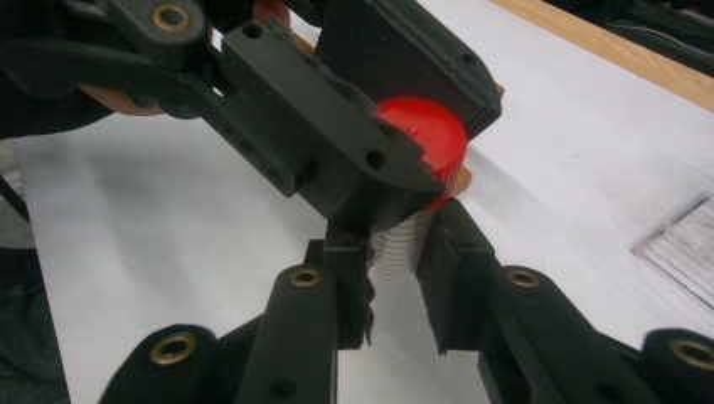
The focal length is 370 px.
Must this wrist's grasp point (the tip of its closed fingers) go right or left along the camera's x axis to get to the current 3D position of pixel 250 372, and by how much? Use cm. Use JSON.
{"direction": "left", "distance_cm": 2.3}

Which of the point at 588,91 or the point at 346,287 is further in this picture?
the point at 588,91

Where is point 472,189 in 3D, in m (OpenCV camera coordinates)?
(0.085, -0.009, 0.268)

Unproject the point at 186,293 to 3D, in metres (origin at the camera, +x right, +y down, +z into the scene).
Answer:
(-0.102, 0.055, 0.217)

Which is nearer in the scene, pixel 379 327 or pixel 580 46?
pixel 379 327

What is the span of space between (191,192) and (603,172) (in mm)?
309

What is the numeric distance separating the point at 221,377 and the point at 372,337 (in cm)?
15.3

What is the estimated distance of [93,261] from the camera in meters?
0.23

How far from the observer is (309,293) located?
0.221 ft

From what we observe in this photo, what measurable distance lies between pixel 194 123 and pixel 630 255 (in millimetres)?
338

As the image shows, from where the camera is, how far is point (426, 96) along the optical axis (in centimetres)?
7.1

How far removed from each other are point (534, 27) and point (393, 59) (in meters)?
0.39

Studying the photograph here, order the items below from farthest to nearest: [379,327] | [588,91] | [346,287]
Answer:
[588,91] → [379,327] → [346,287]

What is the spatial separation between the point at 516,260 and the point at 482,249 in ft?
0.59

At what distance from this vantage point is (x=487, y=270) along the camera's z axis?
7.5 cm

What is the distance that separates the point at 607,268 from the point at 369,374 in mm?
164

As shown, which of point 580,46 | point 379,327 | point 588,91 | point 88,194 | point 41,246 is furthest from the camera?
point 580,46

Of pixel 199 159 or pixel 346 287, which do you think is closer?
pixel 346 287

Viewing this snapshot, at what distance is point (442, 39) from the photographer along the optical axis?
0.07 meters

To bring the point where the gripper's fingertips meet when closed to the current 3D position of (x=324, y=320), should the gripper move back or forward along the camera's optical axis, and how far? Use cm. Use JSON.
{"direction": "back", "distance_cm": 5.3}

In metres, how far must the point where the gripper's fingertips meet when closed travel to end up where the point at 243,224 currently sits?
0.16

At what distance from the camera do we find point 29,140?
0.29m

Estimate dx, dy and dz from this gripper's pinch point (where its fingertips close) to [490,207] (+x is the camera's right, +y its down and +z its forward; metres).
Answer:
(0.086, -0.002, 0.146)

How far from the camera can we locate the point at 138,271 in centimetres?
22.6

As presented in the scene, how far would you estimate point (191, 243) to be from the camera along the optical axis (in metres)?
0.24

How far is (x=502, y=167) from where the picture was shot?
0.28 m

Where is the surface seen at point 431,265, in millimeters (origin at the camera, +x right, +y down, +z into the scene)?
(18, 15, 89)
